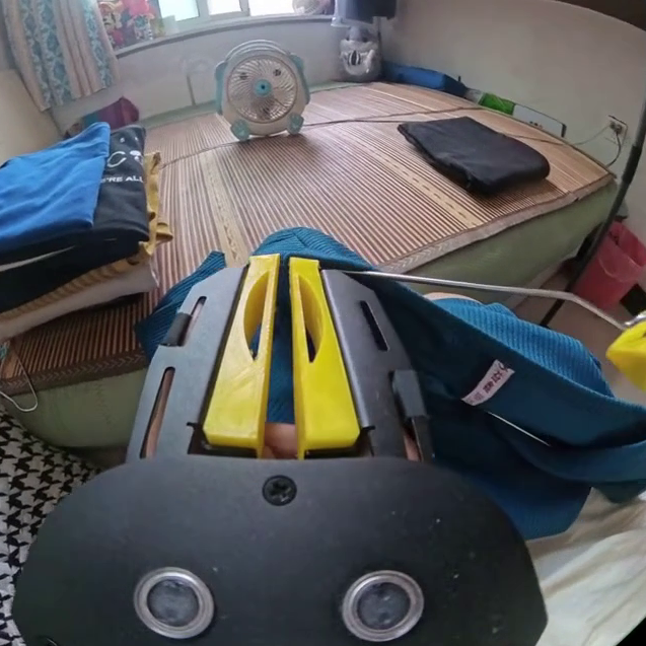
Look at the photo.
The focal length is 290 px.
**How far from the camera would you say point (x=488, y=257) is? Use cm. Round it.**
52 centimetres

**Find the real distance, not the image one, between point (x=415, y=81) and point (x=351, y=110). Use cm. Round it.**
87 centimetres

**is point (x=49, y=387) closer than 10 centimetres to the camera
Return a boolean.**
false

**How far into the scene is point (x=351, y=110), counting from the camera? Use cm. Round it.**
108 centimetres

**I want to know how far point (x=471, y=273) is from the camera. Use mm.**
511 millimetres

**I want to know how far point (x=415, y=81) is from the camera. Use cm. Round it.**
143 centimetres

